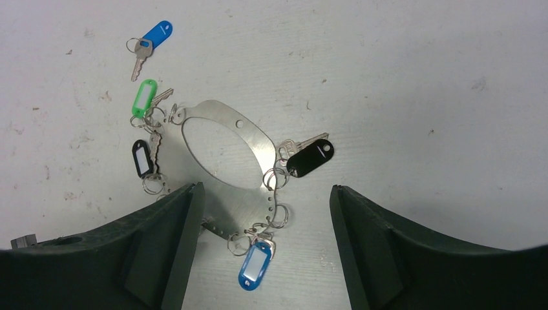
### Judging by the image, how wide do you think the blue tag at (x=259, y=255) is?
Approx. 2.3 cm.

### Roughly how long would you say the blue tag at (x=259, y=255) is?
Approx. 5.1 cm.

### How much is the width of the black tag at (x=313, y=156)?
Approx. 2.1 cm.

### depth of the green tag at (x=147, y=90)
Approx. 33.1 cm.

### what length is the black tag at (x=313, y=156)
Approx. 4.8 cm.

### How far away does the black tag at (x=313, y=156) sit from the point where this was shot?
Approx. 26.6 cm.

